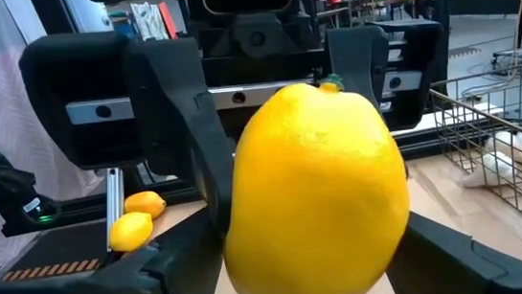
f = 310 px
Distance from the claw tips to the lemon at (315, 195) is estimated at 4.1cm.
